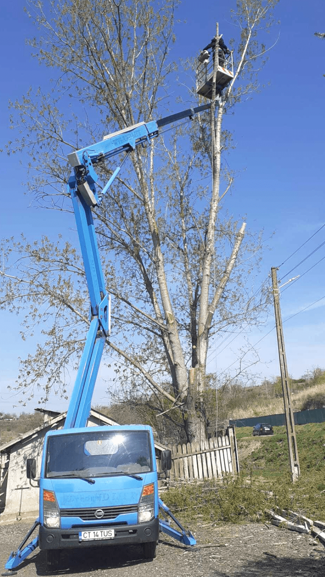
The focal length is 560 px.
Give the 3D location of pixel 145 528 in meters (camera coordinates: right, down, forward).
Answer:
(-0.26, 3.65, 8.51)

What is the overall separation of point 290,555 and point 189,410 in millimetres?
9699

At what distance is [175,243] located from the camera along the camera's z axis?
21332mm

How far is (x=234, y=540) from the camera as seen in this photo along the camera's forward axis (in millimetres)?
9905

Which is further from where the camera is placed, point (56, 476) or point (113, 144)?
point (113, 144)

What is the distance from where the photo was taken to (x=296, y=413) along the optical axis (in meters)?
59.6

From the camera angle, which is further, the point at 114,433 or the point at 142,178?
the point at 142,178

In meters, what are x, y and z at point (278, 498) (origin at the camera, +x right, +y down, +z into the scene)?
(2.46, 4.48, 11.84)

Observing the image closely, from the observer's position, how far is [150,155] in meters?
20.7

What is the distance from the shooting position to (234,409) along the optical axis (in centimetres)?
2298

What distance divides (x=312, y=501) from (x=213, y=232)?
10.9m

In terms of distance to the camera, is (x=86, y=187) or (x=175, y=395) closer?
(x=86, y=187)

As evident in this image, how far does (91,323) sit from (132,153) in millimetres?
9372

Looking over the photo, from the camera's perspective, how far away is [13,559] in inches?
357

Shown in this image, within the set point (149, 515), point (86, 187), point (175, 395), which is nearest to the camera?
point (149, 515)

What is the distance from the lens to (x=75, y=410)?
10.6 meters

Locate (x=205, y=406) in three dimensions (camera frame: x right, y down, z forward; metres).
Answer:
(1.42, 3.91, 18.39)

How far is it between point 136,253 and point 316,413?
4130 cm

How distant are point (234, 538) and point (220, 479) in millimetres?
4116

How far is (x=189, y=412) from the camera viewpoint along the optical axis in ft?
59.6

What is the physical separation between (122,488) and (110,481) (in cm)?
23

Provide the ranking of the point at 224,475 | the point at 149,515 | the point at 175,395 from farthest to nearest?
the point at 175,395 → the point at 224,475 → the point at 149,515

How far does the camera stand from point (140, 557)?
9.43 meters
